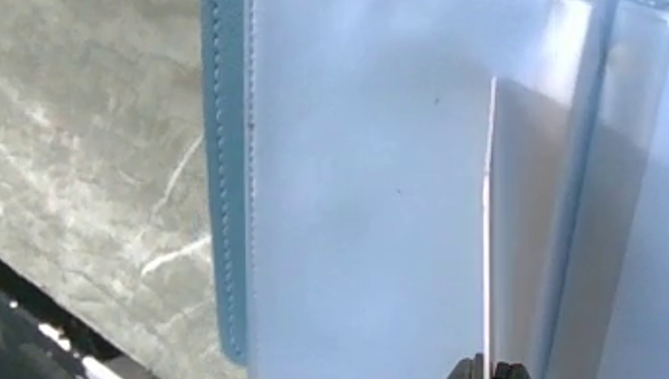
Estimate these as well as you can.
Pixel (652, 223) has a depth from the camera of 0.15 m.
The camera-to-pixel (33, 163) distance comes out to 0.24 m.
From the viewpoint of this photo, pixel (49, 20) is 0.22 m away.
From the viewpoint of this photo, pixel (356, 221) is 0.18 m away.
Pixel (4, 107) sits 0.24 m from the camera.
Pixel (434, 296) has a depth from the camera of 0.18 m.
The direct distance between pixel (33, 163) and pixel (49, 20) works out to 0.04 m.
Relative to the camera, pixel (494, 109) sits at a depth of 0.16 m.
